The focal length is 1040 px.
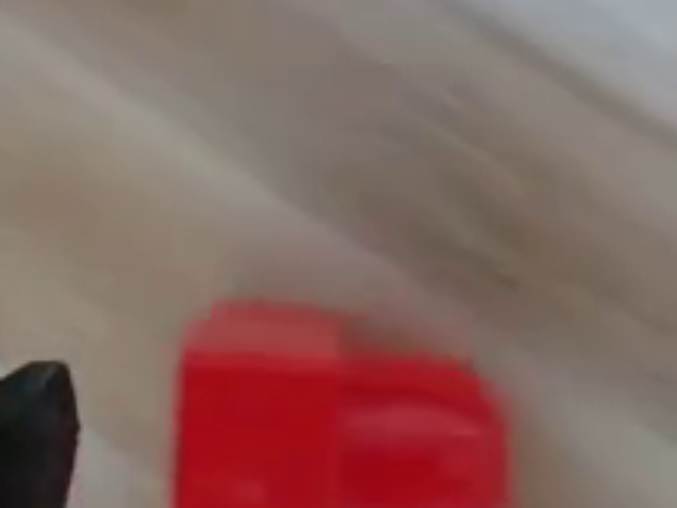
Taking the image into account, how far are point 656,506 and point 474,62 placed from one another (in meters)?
0.07

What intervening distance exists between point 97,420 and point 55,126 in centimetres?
4.3

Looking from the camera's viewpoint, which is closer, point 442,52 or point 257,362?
point 257,362

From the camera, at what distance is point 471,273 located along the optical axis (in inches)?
5.60

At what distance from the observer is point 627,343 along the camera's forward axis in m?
0.14

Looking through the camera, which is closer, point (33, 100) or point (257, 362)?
point (257, 362)

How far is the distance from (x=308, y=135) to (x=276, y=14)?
0.02 metres

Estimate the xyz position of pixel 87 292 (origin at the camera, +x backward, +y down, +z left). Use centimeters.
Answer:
(-15.0, 0.5, 3.6)

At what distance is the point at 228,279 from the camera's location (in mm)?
147

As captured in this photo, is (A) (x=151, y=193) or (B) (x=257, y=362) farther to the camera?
(A) (x=151, y=193)

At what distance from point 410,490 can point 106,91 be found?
7.0 centimetres

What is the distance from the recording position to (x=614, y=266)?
0.14 metres

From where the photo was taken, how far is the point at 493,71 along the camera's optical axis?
13.9cm

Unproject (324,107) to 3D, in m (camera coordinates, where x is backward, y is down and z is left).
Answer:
(-0.142, -0.020, 0.002)

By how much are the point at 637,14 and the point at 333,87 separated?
0.135 ft

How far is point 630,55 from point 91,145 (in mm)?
75

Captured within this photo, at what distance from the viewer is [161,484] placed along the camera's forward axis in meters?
0.15

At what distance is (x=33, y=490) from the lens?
0.312 feet

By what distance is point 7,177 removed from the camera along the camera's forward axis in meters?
0.15

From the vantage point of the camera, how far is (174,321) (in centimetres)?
14.9

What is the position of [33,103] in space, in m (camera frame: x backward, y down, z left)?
(-0.148, -0.021, 0.043)
